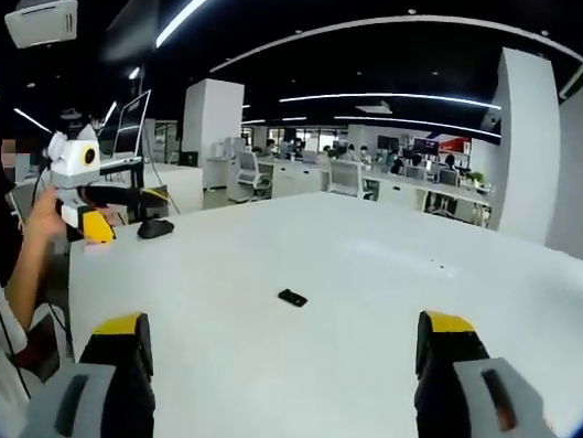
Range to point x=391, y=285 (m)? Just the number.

0.378

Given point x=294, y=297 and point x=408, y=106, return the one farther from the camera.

point x=408, y=106

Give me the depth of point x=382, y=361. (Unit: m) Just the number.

0.214

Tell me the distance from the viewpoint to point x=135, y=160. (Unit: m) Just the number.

0.654

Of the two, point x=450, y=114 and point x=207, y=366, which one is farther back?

point x=450, y=114

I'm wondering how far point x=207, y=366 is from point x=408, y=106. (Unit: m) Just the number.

5.676

